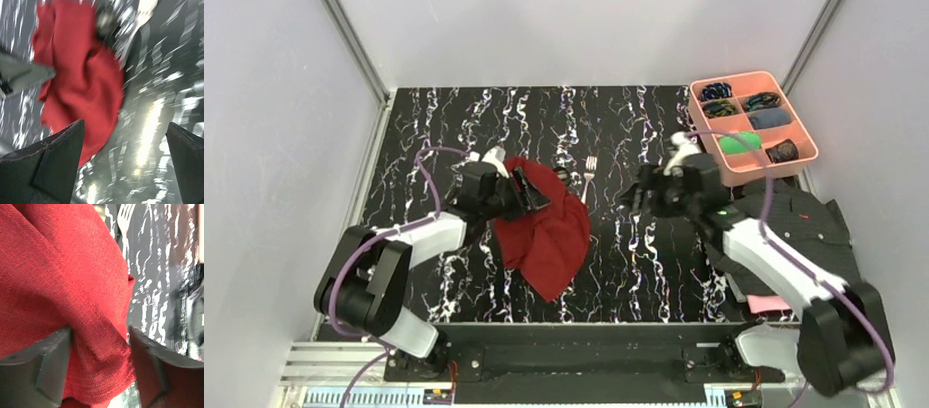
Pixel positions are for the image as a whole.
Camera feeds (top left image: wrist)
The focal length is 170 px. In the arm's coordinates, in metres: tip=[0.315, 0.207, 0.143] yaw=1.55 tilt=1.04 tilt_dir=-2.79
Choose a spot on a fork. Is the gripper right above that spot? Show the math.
Fork: pixel (137, 19)
Going straight down, the gripper lands at: (168, 120)
Error right in the picture ~ -0.048 m
Error up in the picture ~ 0.176 m
Picture right, in the arm's axes = (cos(yaw), sin(yaw)) = (cos(1.55), sin(1.55)) = (0.021, 1.000)
Picture up, in the arm's axes = (-sin(yaw), cos(yaw)) = (-1.000, 0.021)
Move = error right * picture right + error up * picture up = -0.048 * (0.021, 1.000) + 0.176 * (-1.000, 0.021) = (-0.177, -0.044) m
Goal = tip + move = (0.315, 0.207) + (-0.177, -0.044) = (0.138, 0.163) m
Length of the move = sqrt((-0.177)**2 + (-0.044)**2) = 0.182 m
Lined up (within 0.02 m)? 0.182 >= 0.02, so no
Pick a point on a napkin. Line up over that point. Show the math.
Napkin: pixel (77, 93)
Going straight down, the gripper lands at: (168, 120)
Error right in the picture ~ -0.146 m
Error up in the picture ~ 0.048 m
Picture right, in the arm's axes = (cos(yaw), sin(yaw)) = (cos(1.55), sin(1.55)) = (0.021, 1.000)
Picture up, in the arm's axes = (-sin(yaw), cos(yaw)) = (-1.000, 0.021)
Move = error right * picture right + error up * picture up = -0.146 * (0.021, 1.000) + 0.048 * (-1.000, 0.021) = (-0.051, -0.145) m
Goal = tip + move = (0.315, 0.207) + (-0.051, -0.145) = (0.264, 0.062) m
Length of the move = sqrt((-0.051)**2 + (-0.145)**2) = 0.154 m
Lined up already (within 0.02 m)? 0.154 >= 0.02, so no
